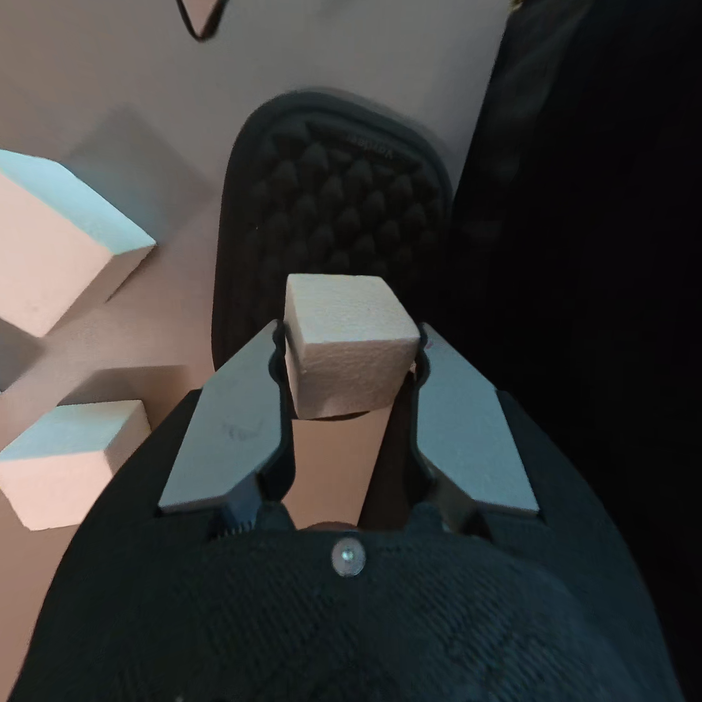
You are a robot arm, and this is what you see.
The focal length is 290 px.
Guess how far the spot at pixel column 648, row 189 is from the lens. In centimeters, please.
11.5cm from the camera.
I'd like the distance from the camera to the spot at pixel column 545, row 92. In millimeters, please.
Close to 147mm.
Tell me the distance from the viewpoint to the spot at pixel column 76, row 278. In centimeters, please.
Around 11.5cm.
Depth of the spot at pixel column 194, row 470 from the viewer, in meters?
About 0.068m from the camera.
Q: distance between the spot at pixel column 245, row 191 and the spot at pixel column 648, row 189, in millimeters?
169mm or so.
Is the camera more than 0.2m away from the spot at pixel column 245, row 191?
No.
